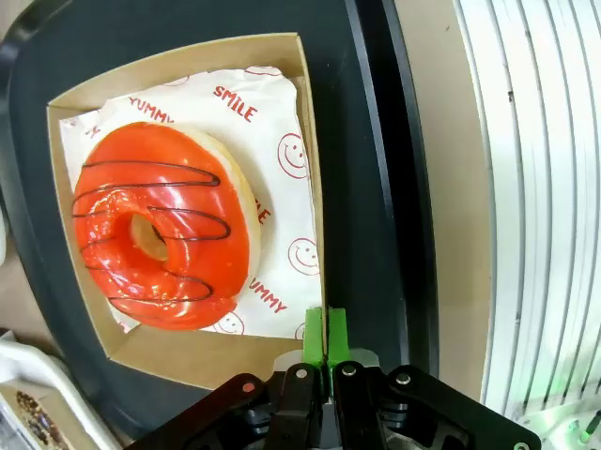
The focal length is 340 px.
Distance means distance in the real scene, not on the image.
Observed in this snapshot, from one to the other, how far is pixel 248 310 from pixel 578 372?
391mm

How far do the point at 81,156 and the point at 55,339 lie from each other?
0.161 meters

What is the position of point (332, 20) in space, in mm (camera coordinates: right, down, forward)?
(14, -90, 126)

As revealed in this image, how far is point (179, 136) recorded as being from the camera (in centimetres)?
11.5

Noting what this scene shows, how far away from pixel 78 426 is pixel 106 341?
216 mm

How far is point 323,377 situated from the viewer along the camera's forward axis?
10.7 centimetres

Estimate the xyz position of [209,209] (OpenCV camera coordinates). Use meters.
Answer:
(-0.032, -0.007, 0.116)

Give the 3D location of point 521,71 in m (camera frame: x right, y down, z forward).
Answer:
(0.180, -0.129, 0.214)

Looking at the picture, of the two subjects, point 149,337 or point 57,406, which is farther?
point 57,406

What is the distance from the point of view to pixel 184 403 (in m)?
0.211

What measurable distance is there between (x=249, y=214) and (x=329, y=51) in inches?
3.02

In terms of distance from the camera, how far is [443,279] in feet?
0.475

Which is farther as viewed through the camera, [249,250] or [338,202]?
[338,202]

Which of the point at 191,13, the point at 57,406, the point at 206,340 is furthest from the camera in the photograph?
the point at 57,406

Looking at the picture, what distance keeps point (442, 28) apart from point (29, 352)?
35.8 cm

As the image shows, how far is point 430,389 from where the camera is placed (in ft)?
0.287

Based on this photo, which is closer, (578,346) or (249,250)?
(249,250)

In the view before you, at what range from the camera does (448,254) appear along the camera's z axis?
0.465 feet

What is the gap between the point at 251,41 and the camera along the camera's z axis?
101mm

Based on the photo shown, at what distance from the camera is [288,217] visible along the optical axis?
13.7cm

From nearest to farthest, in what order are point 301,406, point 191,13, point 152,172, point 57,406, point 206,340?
point 301,406, point 152,172, point 191,13, point 206,340, point 57,406

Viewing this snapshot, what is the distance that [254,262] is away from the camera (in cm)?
13.3

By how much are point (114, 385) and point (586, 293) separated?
0.446m
